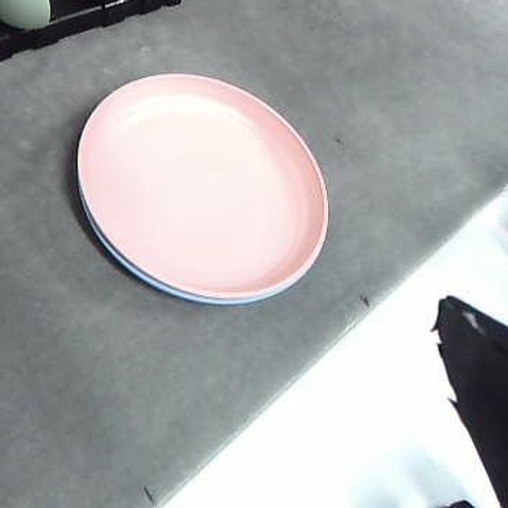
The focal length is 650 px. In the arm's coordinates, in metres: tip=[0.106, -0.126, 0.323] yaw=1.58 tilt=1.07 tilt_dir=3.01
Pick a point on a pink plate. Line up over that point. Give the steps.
Pink plate: pixel (202, 184)
Going straight down, the gripper lands: below the picture
Offset right in the picture ≈ 0.079 m
Offset up in the picture ≈ 0.267 m
Picture right, in the arm's axes = (cos(yaw), sin(yaw)) = (cos(1.58), sin(1.58)) = (-0.009, 1.000)
Picture up, in the arm's axes = (-sin(yaw), cos(yaw)) = (-1.000, -0.009)
Move = offset right · picture right + offset up · picture up = 0.079 · (-0.009, 1.000) + 0.267 · (-1.000, -0.009) = (-0.268, 0.077) m
New position = tip + move = (0.106, -0.126) + (-0.268, 0.077) = (-0.162, -0.049) m
Distance to move = √((-0.268)² + 0.077²) = 0.279 m
Already lined up (within 0.02 m)? 0.279 ≥ 0.02, so no
